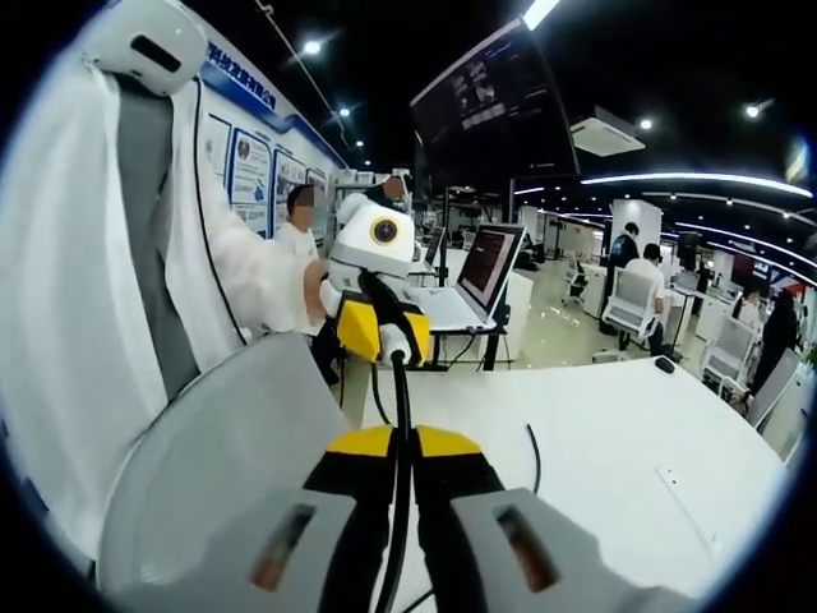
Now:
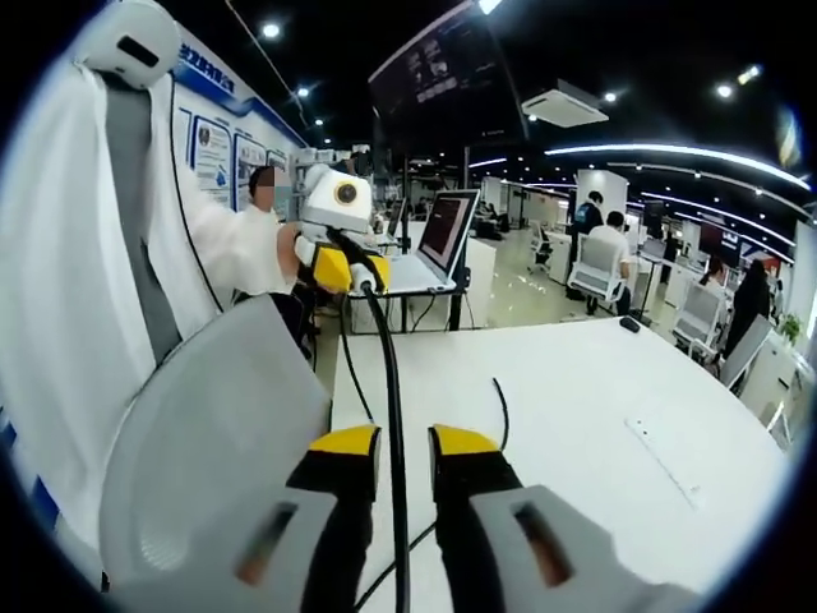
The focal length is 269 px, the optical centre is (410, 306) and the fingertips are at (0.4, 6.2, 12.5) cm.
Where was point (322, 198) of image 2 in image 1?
[356, 235]
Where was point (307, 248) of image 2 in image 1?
[331, 297]
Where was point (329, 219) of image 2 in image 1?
[364, 259]
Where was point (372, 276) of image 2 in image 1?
[406, 342]
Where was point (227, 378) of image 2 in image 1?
[246, 414]
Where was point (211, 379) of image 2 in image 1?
[227, 415]
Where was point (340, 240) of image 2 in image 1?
[372, 288]
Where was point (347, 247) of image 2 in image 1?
[381, 297]
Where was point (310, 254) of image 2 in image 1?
[335, 306]
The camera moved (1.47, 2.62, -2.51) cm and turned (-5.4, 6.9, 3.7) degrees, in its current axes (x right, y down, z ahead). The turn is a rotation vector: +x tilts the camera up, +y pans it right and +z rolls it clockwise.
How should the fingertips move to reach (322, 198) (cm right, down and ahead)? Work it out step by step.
Same point in image 1: (356, 235)
Lens distortion: too large to triangulate
Estimated depth ~ 23.8 cm
Right of the camera ~ -8.6 cm
Down from the camera ~ -10.5 cm
Offset = (right, down, depth) - fingertips = (-8.6, -10.5, 23.8) - (0.4, 6.2, 12.5) = (-9.0, -16.7, 11.3) cm
Would the fingertips close on that exact spot? no
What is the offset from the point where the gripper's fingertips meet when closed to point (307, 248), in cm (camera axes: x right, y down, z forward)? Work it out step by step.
Same point in image 1: (331, 297)
Lens distortion: too large to triangulate
Estimated depth ~ 23.6 cm
Right of the camera ~ -9.7 cm
Down from the camera ~ -5.5 cm
Offset = (right, down, depth) - fingertips = (-9.7, -5.5, 23.6) - (0.4, 6.2, 12.5) = (-10.1, -11.7, 11.1) cm
Would the fingertips close on that exact spot? no
